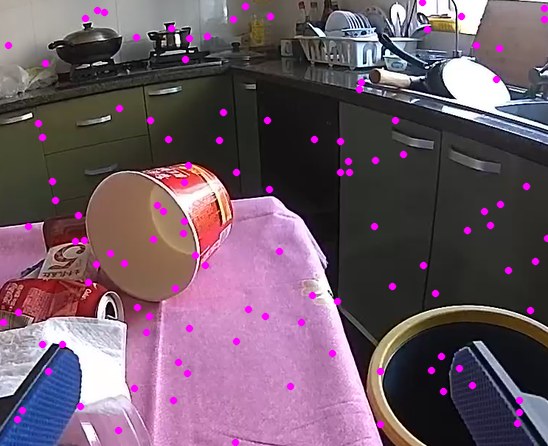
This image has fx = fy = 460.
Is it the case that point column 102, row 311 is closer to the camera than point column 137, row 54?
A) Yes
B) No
A
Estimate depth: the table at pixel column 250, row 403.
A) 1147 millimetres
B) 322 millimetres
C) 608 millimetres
B
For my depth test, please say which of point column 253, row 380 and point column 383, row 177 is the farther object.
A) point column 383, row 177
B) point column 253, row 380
A
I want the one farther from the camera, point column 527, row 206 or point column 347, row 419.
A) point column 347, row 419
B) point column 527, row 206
B
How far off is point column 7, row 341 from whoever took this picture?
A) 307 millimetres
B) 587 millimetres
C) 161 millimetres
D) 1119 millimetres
A
